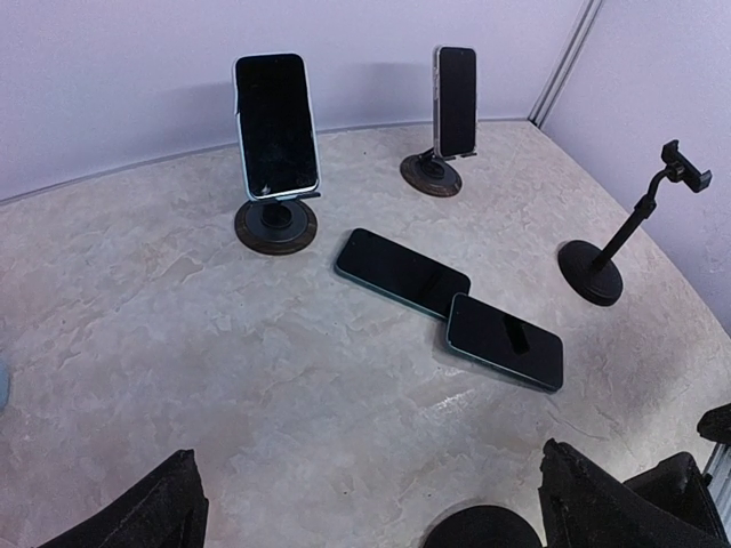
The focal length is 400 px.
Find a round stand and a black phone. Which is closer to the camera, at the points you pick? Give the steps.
Round stand: pixel (600, 285), depth ≈ 49.3 cm
Black phone: pixel (374, 262), depth ≈ 43.3 cm
Comparison: 43.3 < 49.3
Answer: black phone
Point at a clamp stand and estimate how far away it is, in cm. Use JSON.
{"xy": [425, 171], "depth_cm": 56.4}
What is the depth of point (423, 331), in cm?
40.1
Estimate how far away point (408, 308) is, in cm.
41.5
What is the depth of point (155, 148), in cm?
48.8
